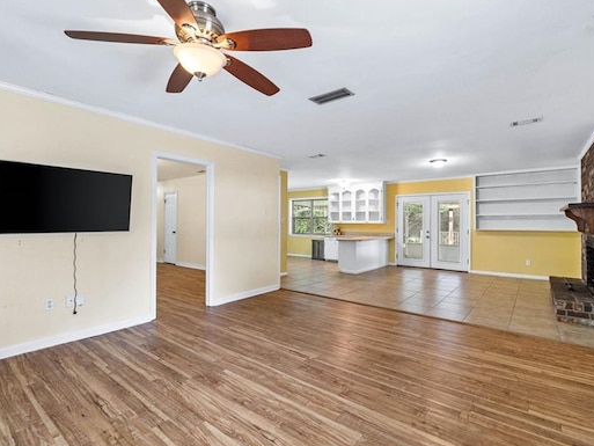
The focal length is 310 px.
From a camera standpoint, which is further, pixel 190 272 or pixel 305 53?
pixel 190 272

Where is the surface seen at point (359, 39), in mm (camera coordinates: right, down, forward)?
(411, -1210, 2067)

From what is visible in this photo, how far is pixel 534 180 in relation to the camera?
6786 mm

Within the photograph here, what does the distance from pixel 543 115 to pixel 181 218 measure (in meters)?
7.76

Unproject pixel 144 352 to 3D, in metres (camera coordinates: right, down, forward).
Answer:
(-1.45, 1.22, 2.96)

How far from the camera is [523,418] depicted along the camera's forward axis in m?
2.03

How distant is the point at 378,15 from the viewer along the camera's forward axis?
5.99 feet

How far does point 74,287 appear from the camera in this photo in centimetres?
321

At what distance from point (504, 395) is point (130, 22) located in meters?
3.57

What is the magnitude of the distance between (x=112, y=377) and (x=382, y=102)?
341 cm

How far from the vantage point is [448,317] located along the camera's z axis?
160 inches

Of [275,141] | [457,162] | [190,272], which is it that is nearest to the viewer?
[275,141]

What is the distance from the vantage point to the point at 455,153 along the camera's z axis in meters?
5.30

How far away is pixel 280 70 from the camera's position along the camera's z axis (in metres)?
2.45

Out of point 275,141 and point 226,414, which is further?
point 275,141

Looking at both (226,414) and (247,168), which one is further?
(247,168)

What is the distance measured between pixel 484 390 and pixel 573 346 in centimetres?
158

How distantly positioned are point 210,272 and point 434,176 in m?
6.01

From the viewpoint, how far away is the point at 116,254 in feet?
11.6

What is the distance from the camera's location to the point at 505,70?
2.45 meters

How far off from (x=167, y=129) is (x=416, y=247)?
6872mm

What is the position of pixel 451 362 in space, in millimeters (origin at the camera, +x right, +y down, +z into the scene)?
(1371, 1238, 2825)

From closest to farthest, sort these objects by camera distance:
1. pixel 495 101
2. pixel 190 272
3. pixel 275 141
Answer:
pixel 495 101, pixel 275 141, pixel 190 272
